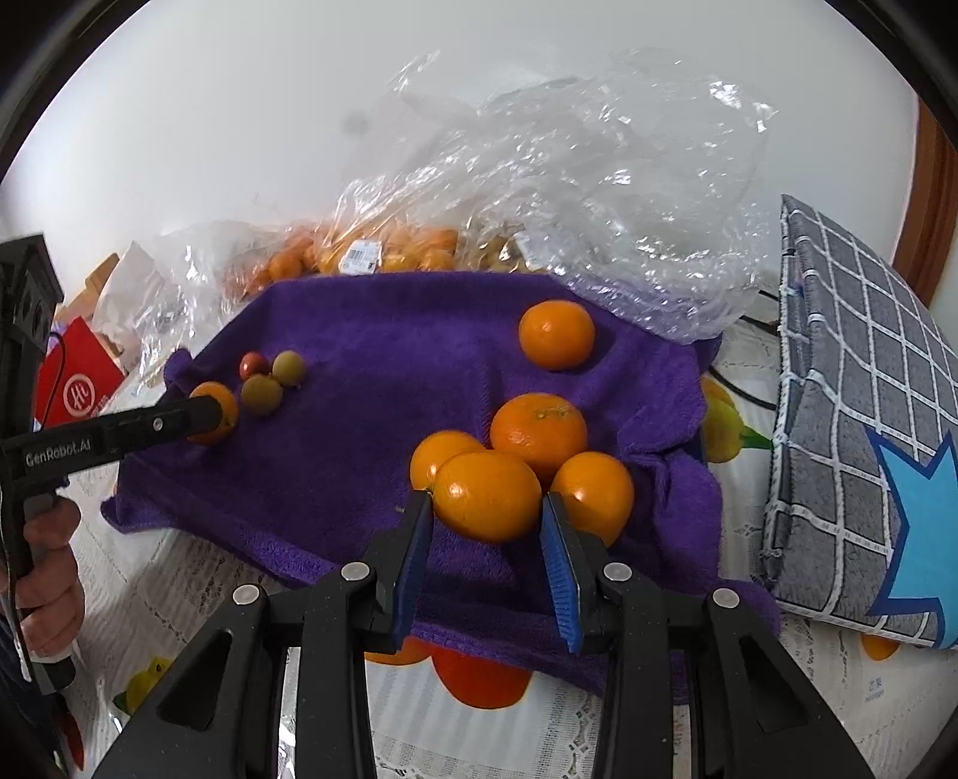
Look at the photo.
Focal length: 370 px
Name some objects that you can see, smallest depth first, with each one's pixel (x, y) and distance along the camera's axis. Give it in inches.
purple towel: [299, 493]; 6.7 in
small green fruit: [261, 395]; 7.9 in
clear plastic bag: [627, 184]; 8.3 in
small green fruit: [288, 368]; 8.6 in
small red fruit: [252, 363]; 8.9 in

